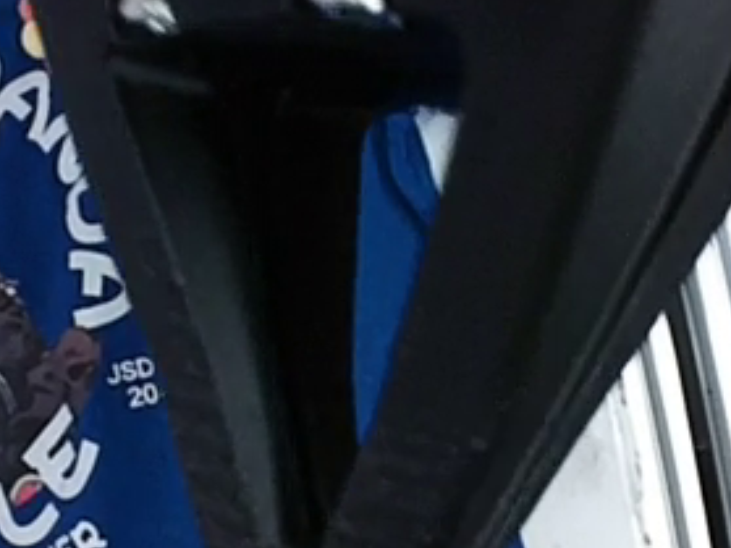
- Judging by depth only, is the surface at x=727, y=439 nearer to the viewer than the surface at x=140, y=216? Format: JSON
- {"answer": false}
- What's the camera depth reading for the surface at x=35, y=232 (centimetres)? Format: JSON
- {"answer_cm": 34.0}
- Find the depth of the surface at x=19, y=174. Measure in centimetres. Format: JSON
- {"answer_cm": 34.3}
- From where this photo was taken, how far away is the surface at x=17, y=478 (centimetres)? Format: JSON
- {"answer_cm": 33.0}
